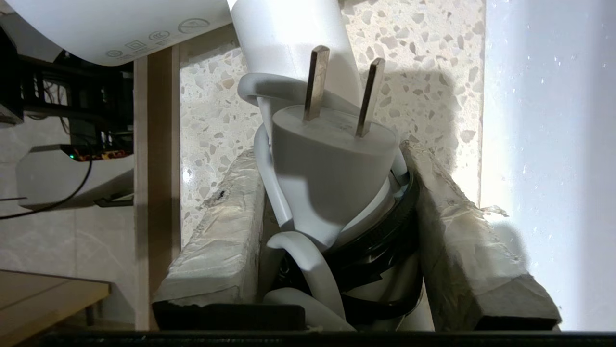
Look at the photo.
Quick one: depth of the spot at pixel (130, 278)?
Approximately 106.0 centimetres.
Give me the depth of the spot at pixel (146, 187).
Depth: 57.0 centimetres.
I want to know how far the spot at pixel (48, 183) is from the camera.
Roughly 78.8 centimetres from the viewpoint.
